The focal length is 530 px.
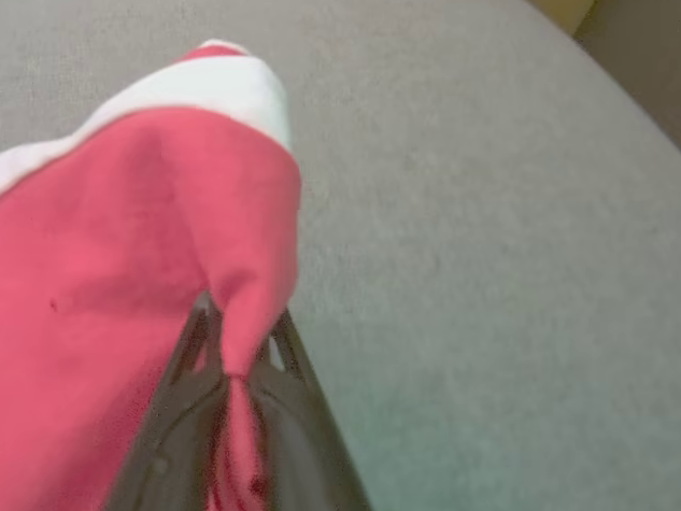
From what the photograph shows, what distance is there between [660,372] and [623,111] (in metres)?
0.146

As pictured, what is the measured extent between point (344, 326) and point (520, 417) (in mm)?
61

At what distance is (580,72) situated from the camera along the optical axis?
0.306 metres

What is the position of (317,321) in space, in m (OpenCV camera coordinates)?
(-0.008, 0.022, 0.181)

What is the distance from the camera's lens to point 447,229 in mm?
215

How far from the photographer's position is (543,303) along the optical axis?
0.674ft

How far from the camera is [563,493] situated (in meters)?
0.170

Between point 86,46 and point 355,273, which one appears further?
point 86,46

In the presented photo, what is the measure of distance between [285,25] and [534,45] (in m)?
0.137

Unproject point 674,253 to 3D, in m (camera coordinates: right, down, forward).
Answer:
(0.129, -0.001, 0.235)

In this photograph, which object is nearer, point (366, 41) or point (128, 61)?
point (128, 61)

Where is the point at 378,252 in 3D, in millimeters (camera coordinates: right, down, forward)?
(13, -1, 202)

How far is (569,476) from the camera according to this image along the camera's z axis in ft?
0.567

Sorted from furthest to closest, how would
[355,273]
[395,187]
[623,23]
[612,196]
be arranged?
[623,23], [612,196], [395,187], [355,273]

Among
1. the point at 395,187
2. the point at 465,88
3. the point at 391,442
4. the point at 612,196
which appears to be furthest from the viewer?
the point at 465,88

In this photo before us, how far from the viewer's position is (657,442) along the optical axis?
0.610 ft

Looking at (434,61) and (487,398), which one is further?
(434,61)

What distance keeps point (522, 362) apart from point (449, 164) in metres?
0.088

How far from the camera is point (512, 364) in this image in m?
0.189

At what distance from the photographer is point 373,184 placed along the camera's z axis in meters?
0.221

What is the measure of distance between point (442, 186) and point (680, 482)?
4.92 inches

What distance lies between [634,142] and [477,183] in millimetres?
92

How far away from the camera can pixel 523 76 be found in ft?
0.946
